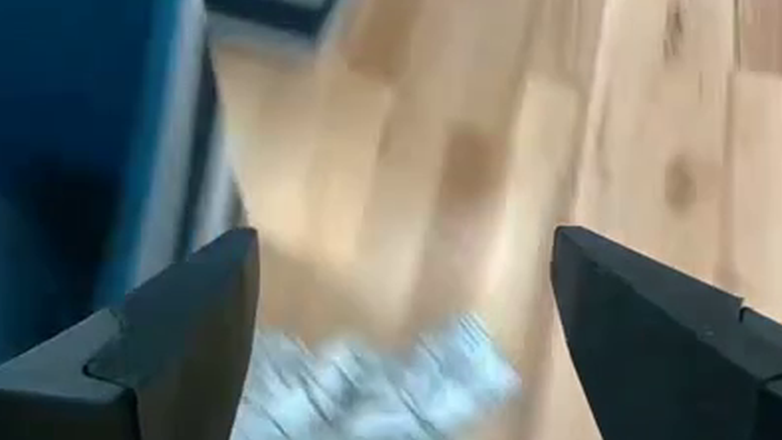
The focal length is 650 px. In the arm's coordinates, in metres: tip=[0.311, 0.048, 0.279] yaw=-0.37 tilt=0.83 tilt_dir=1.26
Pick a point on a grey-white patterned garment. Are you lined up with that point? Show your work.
Grey-white patterned garment: at (368, 401)
Where the gripper would land if lowered straight down: (409, 414)
Gap right in the picture ≈ -0.023 m
Gap up in the picture ≈ 0.007 m
Picture right, in the arm's axes = (cos(yaw), sin(yaw)) = (cos(-0.37), sin(-0.37)) = (0.932, -0.362)
Picture up, in the arm's axes = (-sin(yaw), cos(yaw)) = (0.362, 0.932)
Move = gap right * picture right + gap up * picture up = -0.023 * (0.932, -0.362) + 0.007 * (0.362, 0.932) = (-0.019, 0.015) m
Goal = tip + move = (0.311, 0.048) + (-0.019, 0.015) = (0.292, 0.063) m
Length of the move = sqrt((-0.019)^2 + 0.015^2) = 0.024 m
Lined up (within 0.02 m)? 0.024 >= 0.02, so no
